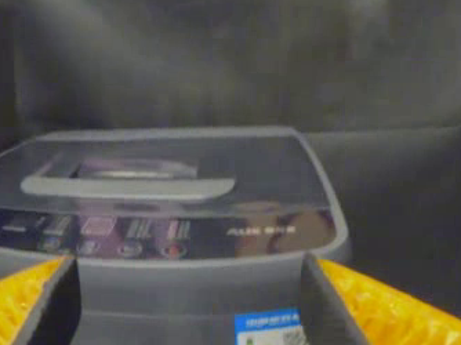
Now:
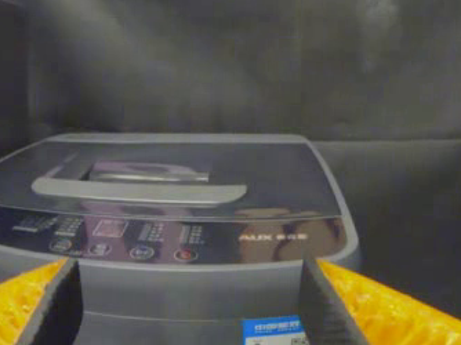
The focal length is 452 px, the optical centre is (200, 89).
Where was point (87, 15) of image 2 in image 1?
[73, 13]
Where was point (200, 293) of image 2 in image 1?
[194, 289]
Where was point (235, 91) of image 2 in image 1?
[224, 85]
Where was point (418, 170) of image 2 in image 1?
[411, 159]
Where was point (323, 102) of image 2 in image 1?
[313, 94]
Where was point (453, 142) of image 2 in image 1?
[445, 131]
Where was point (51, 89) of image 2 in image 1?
[39, 88]
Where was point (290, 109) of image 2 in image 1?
[280, 102]
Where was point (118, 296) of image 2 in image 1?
[111, 293]
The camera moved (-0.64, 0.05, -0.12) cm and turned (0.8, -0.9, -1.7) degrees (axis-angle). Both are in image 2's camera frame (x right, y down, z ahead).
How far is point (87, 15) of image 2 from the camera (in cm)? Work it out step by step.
Same point in image 1: (73, 13)
Lens distortion: too large to triangulate
Depth by eye ≈ 78.9 cm
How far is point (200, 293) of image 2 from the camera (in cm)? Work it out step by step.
Same point in image 1: (194, 289)
Lens distortion: too large to triangulate
Depth by eye ≈ 26.7 cm
